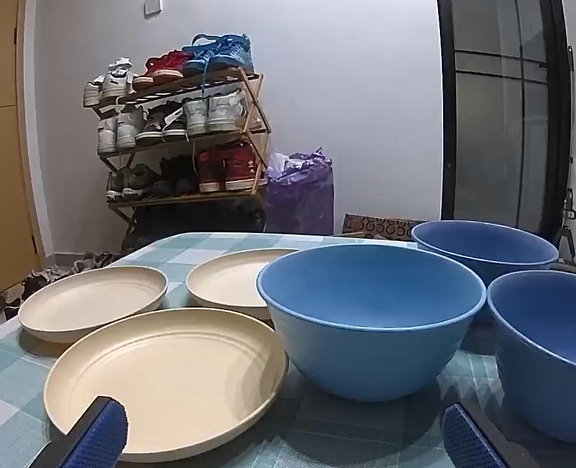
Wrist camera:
Tell me how far into the scene point (142,411) sits, measured from the camera.
(A) 0.8 feet (B) 1.5 feet
A
Distance, point (242,244) to point (201,259)?
(A) 0.3 feet (B) 0.1 feet (C) 0.2 feet
A
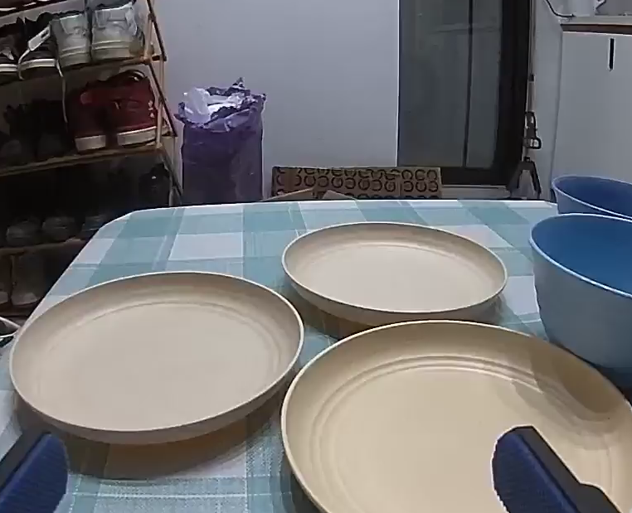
Tell me how far into the scene point (190,145) sits, measured from the camera.
(A) 0.9 feet (B) 1.8 feet (C) 3.6 feet
C
Distance, point (220,281) to point (40,146)?
(A) 3.1 feet (B) 1.5 feet (C) 2.2 feet
A
